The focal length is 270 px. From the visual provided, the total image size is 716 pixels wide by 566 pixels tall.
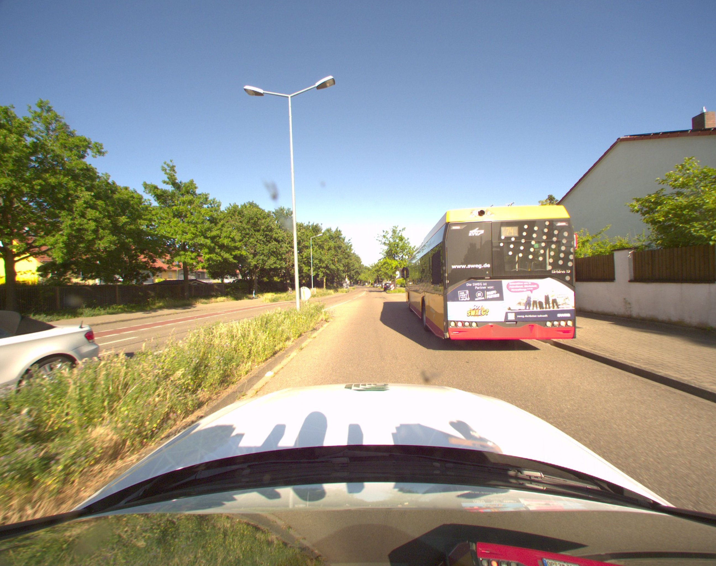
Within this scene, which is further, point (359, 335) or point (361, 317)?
point (361, 317)

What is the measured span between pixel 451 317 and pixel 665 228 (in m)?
6.60

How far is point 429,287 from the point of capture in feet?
25.1

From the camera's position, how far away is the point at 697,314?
6.56m

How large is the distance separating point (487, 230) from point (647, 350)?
389 cm

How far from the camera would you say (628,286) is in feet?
27.4

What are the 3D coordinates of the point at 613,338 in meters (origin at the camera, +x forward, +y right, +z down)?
(6.29, 5.87, 1.31)

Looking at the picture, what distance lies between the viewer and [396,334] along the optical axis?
8130 mm

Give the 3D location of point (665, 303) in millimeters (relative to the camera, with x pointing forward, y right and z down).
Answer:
(7293, 8224, 596)

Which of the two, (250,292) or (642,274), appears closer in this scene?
(642,274)

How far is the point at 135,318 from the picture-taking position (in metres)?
16.6

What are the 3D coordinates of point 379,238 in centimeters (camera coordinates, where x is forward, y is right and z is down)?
(4221, 259, -672)

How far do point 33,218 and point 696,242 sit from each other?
2768cm

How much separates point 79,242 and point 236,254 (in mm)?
13769

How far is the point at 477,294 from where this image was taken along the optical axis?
4.82 metres

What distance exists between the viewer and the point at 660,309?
24.4 feet

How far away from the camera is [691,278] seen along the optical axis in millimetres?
6753

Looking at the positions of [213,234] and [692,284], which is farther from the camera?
[213,234]

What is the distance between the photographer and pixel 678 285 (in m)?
6.94

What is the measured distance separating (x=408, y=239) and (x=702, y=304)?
35.4m

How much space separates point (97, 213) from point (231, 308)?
12.2 m

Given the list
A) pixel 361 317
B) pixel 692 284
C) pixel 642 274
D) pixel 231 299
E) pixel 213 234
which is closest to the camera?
pixel 692 284

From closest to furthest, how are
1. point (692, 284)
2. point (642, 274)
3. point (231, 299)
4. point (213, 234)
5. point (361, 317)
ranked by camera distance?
point (692, 284)
point (642, 274)
point (361, 317)
point (213, 234)
point (231, 299)
